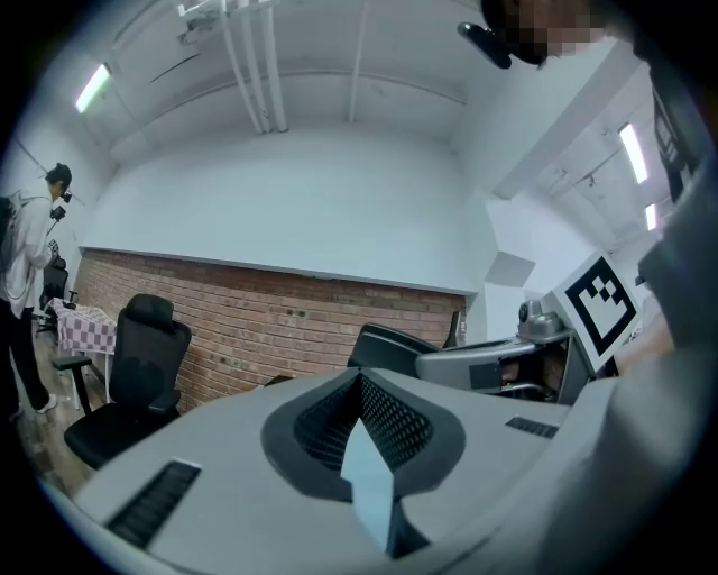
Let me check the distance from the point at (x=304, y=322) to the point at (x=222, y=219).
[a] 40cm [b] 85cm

b

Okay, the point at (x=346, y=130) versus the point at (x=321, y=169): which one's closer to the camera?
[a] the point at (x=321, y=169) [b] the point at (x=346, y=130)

a

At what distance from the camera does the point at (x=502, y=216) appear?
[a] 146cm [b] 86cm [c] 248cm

b

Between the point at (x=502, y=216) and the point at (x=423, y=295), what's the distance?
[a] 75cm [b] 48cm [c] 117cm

a

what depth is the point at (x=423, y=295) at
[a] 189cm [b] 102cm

b

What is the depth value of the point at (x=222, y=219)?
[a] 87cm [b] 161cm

a

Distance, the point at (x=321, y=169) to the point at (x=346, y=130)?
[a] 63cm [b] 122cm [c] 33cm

a

